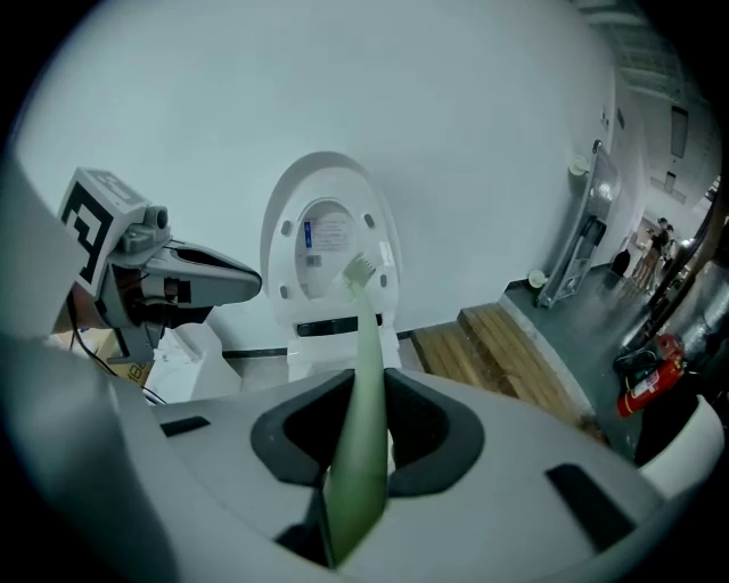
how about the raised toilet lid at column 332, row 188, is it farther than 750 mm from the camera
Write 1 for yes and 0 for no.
0
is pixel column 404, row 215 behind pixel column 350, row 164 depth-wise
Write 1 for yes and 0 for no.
1
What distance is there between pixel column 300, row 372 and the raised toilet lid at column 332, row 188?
about 614 mm
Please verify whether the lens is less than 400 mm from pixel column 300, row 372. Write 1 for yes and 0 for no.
0
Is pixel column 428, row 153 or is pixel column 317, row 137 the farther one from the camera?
pixel column 428, row 153
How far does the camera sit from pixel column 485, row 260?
about 844 mm
